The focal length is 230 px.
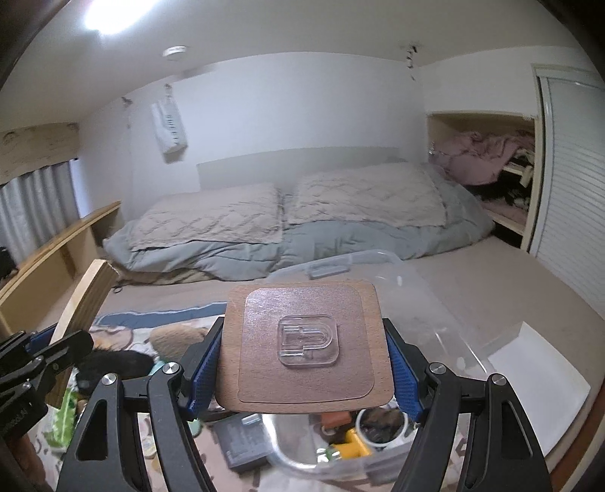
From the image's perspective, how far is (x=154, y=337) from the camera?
16.14 inches

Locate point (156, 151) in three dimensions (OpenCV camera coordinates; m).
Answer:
(-0.812, -0.595, 0.994)

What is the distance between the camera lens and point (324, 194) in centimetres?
92.0

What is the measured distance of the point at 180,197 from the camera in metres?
0.98

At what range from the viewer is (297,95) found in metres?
1.01

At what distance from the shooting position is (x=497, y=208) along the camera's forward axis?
86.8cm

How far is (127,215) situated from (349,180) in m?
1.29

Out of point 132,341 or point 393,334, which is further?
point 132,341

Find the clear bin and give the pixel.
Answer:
(435, 303)

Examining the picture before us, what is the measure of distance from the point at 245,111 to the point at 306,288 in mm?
1229

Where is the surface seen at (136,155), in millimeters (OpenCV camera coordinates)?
(-951, -591, 968)

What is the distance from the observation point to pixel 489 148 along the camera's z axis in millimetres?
817

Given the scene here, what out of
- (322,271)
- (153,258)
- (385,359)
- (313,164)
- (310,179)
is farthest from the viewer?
(313,164)

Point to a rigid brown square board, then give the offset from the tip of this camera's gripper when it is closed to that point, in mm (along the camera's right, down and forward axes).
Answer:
[264, 385], offset (-17, 13, -47)

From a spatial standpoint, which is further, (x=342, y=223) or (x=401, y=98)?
(x=401, y=98)

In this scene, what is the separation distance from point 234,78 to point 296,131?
0.47m

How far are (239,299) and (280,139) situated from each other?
1.20m

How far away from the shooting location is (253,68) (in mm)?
893

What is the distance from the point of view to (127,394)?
0.05 meters
